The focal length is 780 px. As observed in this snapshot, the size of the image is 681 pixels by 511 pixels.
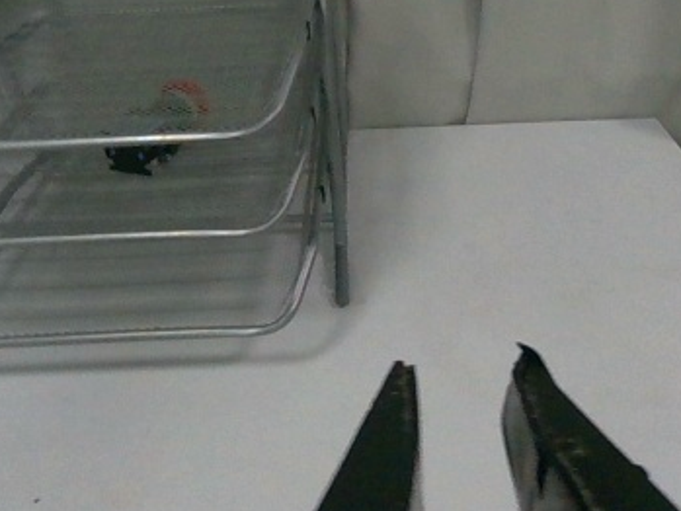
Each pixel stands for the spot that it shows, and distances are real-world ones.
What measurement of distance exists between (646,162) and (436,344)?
0.306 meters

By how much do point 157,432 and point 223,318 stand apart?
3.99 inches

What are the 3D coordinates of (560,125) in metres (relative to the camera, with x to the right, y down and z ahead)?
(0.214, -0.126, 0.739)

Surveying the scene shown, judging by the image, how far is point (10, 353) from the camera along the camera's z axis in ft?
1.685

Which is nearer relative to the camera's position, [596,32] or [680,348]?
[680,348]

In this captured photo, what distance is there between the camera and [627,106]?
0.731 m

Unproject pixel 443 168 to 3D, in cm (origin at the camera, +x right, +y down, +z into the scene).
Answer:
(9.2, -7.7, 68.3)

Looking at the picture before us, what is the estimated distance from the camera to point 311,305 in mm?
539

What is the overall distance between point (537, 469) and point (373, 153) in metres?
0.638

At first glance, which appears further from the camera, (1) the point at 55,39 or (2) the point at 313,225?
(1) the point at 55,39

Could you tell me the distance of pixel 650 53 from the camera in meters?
0.701

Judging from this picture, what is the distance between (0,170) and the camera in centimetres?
68.3

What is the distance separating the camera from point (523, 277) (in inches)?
21.76

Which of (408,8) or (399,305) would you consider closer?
(399,305)

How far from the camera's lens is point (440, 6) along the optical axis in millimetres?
673

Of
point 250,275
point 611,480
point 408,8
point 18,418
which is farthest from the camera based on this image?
point 408,8

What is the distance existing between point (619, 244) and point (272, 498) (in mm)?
327

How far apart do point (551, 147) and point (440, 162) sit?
107mm

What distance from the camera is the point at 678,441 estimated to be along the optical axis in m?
0.428

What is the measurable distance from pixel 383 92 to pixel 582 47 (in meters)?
0.189

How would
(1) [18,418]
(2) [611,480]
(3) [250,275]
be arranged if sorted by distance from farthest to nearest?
(3) [250,275] > (1) [18,418] > (2) [611,480]

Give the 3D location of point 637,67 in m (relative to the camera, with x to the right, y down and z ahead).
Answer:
(0.277, -0.176, 0.705)

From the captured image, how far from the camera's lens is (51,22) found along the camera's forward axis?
0.678 meters
